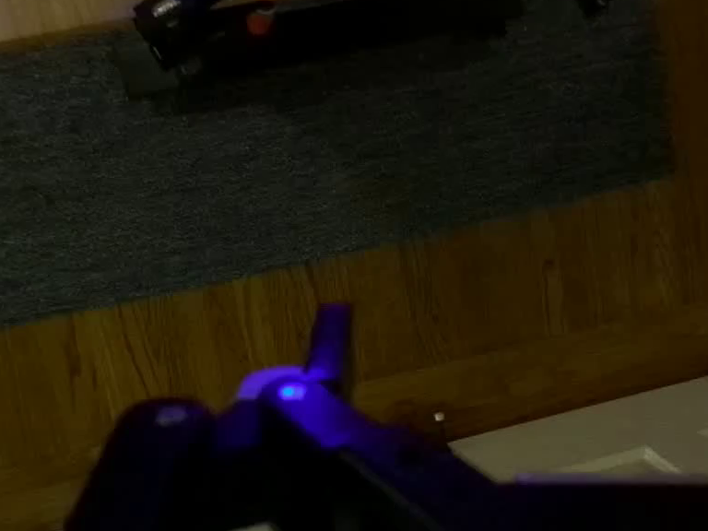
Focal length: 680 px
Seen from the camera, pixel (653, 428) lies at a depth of 122 cm.
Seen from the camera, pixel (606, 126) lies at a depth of 129 cm.
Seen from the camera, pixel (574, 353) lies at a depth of 136 cm.
